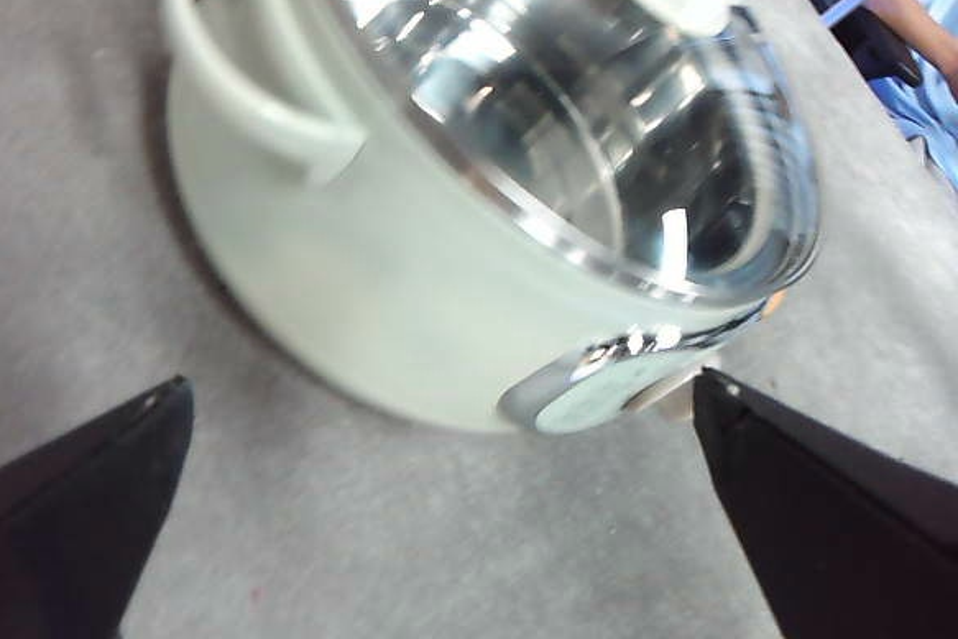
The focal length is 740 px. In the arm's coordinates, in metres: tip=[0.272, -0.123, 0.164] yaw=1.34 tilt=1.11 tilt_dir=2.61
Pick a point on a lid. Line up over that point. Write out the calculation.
Lid: at (562, 96)
Spot straight below the gripper: (195, 597)
Gap right in the image ~ 0.125 m
Gap up in the image ~ 0.247 m
Image right, in the arm's axes = (cos(yaw), sin(yaw)) = (cos(1.34), sin(1.34)) = (0.229, 0.973)
Image up, in the arm's axes = (-sin(yaw), cos(yaw)) = (-0.973, 0.229)
Move = gap right * image right + gap up * image up = 0.125 * (0.229, 0.973) + 0.247 * (-0.973, 0.229) = (-0.212, 0.178) m
New position = tip + move = (0.272, -0.123) + (-0.212, 0.178) = (0.060, 0.055) m
Distance to move = sqrt((-0.212)**2 + 0.178**2) = 0.277 m
Lined up to begin with (within 0.02 m)? 0.277 >= 0.02, so no
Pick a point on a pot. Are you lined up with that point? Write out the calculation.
Pot: at (385, 294)
Spot straight below the gripper: (195, 597)
Gap right in the image ~ 0.019 m
Gap up in the image ~ 0.070 m
Image right, in the arm's axes = (cos(yaw), sin(yaw)) = (cos(1.34), sin(1.34)) = (0.229, 0.973)
Image up, in the arm's axes = (-sin(yaw), cos(yaw)) = (-0.973, 0.229)
Move = gap right * image right + gap up * image up = 0.019 * (0.229, 0.973) + 0.070 * (-0.973, 0.229) = (-0.064, 0.035) m
New position = tip + move = (0.272, -0.123) + (-0.064, 0.035) = (0.208, -0.088) m
Distance to move = sqrt((-0.064)**2 + 0.035**2) = 0.073 m
Lined up (within 0.02 m)? 0.073 >= 0.02, so no
